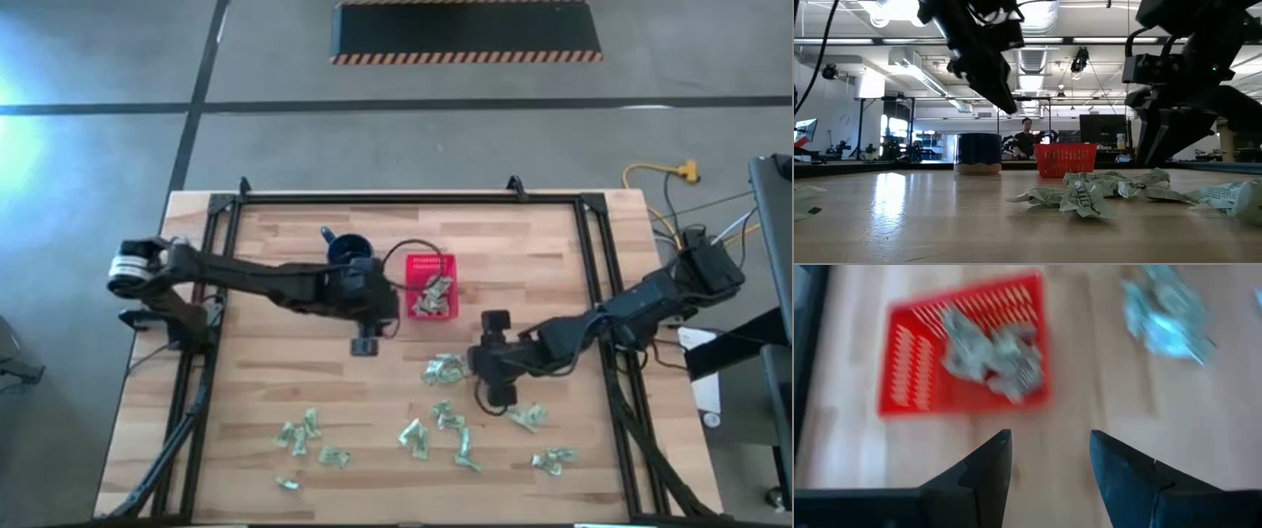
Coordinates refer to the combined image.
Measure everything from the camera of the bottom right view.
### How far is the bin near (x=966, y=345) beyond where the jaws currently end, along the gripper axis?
roughly 5.5 inches

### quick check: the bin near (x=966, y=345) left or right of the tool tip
left

